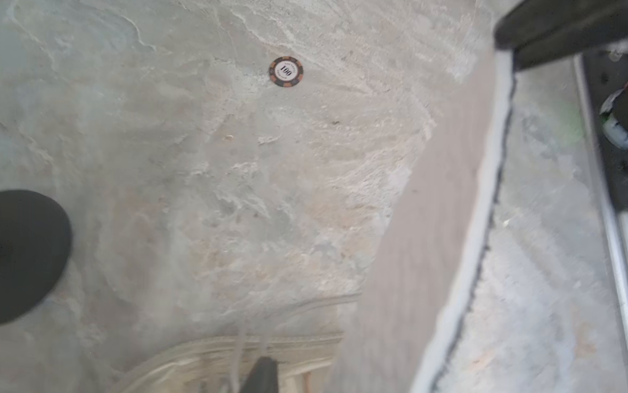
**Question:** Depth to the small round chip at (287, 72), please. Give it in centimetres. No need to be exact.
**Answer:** Estimated at 40 centimetres.

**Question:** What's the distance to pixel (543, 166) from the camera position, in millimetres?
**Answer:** It's about 382 millimetres away.

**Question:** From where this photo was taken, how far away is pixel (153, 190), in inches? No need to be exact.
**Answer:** Its depth is about 14 inches.

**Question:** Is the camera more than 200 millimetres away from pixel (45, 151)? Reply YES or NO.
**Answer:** YES

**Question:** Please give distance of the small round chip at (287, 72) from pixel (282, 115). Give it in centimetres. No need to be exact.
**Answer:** Around 5 centimetres, point to point.

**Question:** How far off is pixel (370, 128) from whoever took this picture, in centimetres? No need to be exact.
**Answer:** Its depth is about 39 centimetres.

